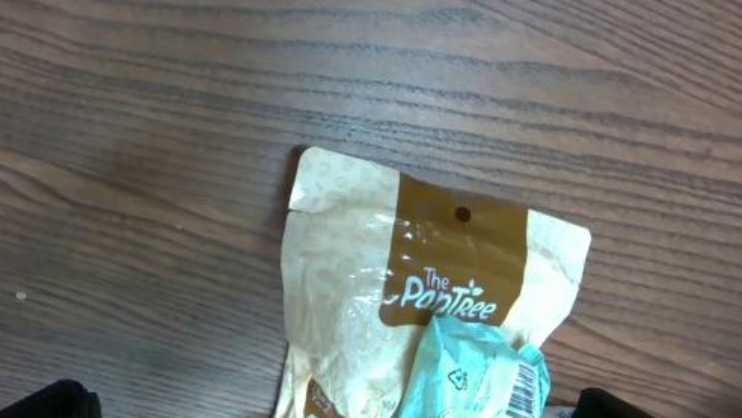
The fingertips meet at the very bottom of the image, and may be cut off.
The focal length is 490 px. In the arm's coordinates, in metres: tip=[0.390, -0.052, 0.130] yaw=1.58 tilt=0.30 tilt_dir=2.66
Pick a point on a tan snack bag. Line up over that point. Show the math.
Tan snack bag: pixel (407, 251)
Going straight down, the gripper lands at: (289, 270)
Error right in the picture ≈ 0.048 m
Error up in the picture ≈ 0.008 m
Picture right, in the arm's axes = (cos(yaw), sin(yaw)) = (cos(1.58), sin(1.58)) = (-0.009, 1.000)
Picture up, in the arm's axes = (-sin(yaw), cos(yaw)) = (-1.000, -0.009)
Move = error right × picture right + error up × picture up = 0.048 × (-0.009, 1.000) + 0.008 × (-1.000, -0.009) = (-0.008, 0.048) m
Target = tip + move = (0.390, -0.052) + (-0.008, 0.048) = (0.382, -0.004) m
Distance to move = √((-0.008)² + 0.048²) = 0.049 m
Lined up before the move (within 0.02 m)? 0.049 ≥ 0.02, so no
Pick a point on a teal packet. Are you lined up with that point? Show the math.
Teal packet: pixel (474, 399)
Going straight down, the gripper lands at: (289, 270)
Error right in the picture ≈ 0.075 m
Error up in the picture ≈ -0.052 m
Picture right, in the arm's axes = (cos(yaw), sin(yaw)) = (cos(1.58), sin(1.58)) = (-0.009, 1.000)
Picture up, in the arm's axes = (-sin(yaw), cos(yaw)) = (-1.000, -0.009)
Move = error right × picture right + error up × picture up = 0.075 × (-0.009, 1.000) + (-0.052) × (-1.000, -0.009) = (0.051, 0.075) m
Target = tip + move = (0.390, -0.052) + (0.051, 0.075) = (0.441, 0.023) m
Distance to move = √(0.051² + 0.075²) = 0.091 m
Lined up (within 0.02 m)? 0.091 ≥ 0.02, so no
